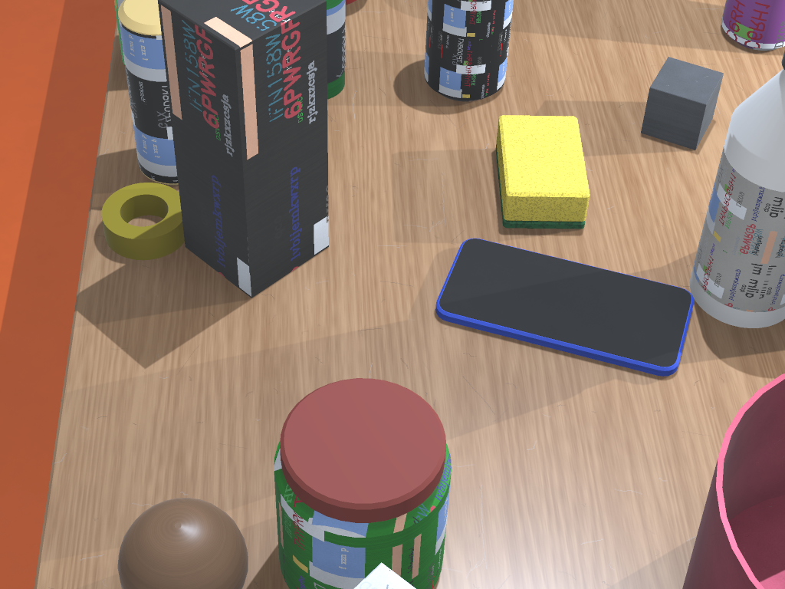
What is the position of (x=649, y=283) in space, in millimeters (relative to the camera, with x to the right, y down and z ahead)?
(168, -7, 904)

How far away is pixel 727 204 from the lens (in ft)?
2.750

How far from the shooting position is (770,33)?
1.085 metres

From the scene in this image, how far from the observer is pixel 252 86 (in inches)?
30.85

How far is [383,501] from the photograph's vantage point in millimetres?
658

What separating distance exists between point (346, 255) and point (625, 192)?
0.207 metres

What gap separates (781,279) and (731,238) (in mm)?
44

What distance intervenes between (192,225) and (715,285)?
33.9 centimetres

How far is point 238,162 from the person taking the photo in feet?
2.680

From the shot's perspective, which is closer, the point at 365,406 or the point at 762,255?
the point at 365,406

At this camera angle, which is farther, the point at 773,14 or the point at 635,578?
the point at 773,14

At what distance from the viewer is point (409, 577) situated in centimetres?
70.7

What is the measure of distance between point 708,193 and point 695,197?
0.036ft

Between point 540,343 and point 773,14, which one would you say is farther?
point 773,14

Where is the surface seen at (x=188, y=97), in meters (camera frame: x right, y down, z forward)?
(-0.121, -0.117, 0.821)

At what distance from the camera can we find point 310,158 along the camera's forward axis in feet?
2.827

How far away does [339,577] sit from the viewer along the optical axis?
695 millimetres
